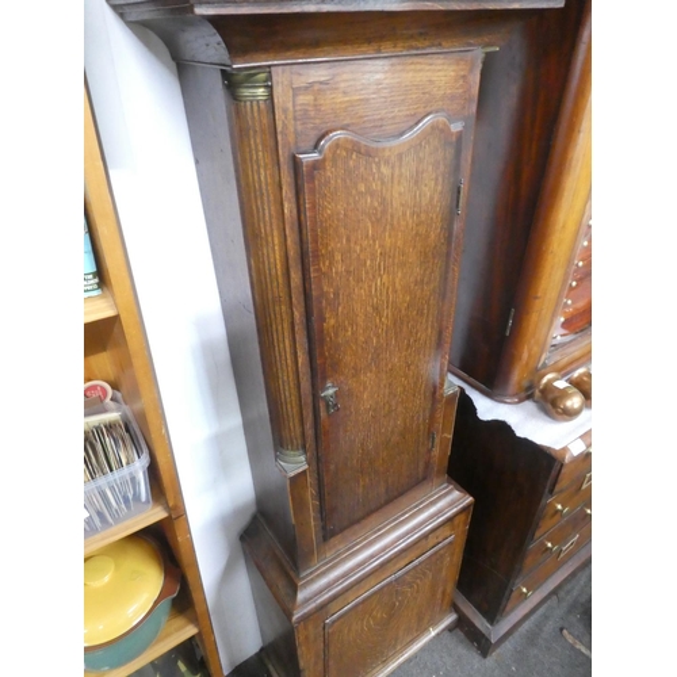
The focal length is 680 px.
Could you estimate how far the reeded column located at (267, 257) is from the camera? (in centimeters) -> The reeded column located at (267, 257) has a depth from the camera of 108.9 centimeters.
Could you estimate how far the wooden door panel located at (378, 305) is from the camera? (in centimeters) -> The wooden door panel located at (378, 305) has a depth from the camera of 122.2 centimeters.
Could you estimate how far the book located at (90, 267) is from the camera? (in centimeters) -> The book located at (90, 267) has a depth from the camera of 115.3 centimeters.
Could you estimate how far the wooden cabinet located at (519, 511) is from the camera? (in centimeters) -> The wooden cabinet located at (519, 511) has a depth from the camera of 172.3 centimeters.
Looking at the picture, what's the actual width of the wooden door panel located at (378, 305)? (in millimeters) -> The wooden door panel located at (378, 305) has a width of 257 millimeters.
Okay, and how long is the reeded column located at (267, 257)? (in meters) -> At full length, the reeded column located at (267, 257) measures close to 0.639 meters.
